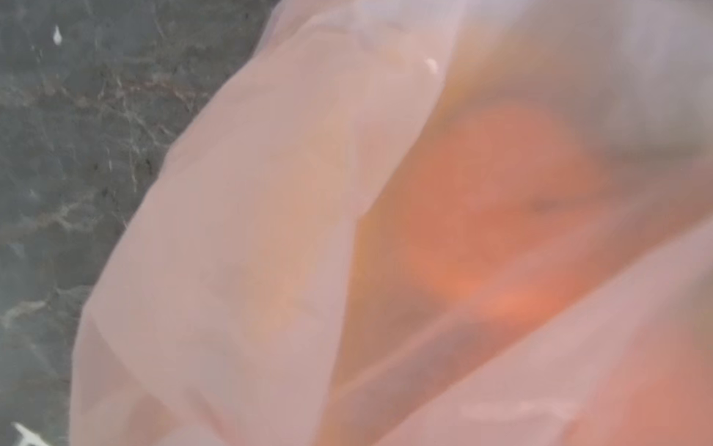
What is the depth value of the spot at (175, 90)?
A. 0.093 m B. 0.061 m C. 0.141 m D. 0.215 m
C

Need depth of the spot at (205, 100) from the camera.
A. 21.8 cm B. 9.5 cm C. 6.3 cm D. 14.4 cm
D

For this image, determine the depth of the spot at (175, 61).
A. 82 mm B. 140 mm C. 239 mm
B

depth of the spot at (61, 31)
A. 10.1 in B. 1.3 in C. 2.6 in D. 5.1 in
D

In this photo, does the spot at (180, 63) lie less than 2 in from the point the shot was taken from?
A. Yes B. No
B

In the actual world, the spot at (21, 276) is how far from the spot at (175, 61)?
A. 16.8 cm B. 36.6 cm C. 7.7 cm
C

